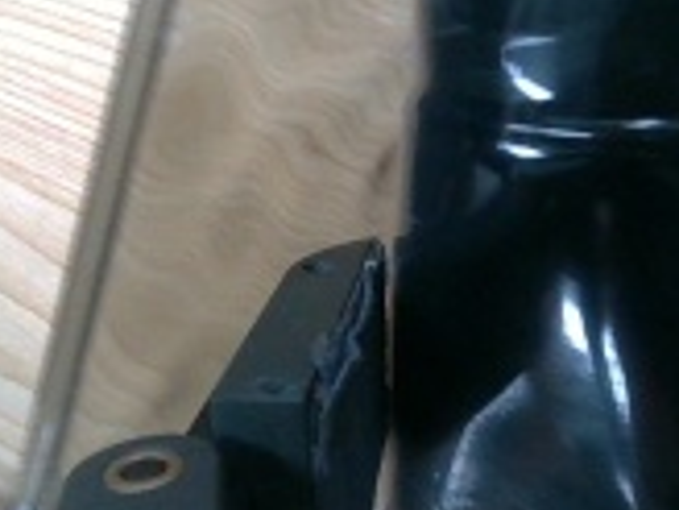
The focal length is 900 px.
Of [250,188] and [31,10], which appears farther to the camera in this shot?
[31,10]

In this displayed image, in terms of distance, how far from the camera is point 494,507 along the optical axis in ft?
0.264

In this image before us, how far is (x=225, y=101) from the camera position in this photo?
0.580ft

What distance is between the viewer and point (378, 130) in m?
0.155

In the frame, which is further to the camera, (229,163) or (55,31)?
(55,31)

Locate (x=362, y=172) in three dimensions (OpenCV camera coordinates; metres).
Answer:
(0.005, -0.014, 0.158)

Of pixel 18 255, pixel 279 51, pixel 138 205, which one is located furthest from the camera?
pixel 18 255

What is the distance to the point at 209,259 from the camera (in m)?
0.180

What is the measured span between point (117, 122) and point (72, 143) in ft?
0.047

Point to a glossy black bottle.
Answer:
(589, 279)

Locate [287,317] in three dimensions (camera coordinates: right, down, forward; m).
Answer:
(-0.004, 0.006, 0.088)

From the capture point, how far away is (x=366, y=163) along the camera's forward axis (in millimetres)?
157

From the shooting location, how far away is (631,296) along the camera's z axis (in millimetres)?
73

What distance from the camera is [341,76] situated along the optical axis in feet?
0.527

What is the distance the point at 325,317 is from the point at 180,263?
10.2cm

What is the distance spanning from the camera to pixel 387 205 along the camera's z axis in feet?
0.507

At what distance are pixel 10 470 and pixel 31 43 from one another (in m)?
0.095

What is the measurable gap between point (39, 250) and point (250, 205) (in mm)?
60
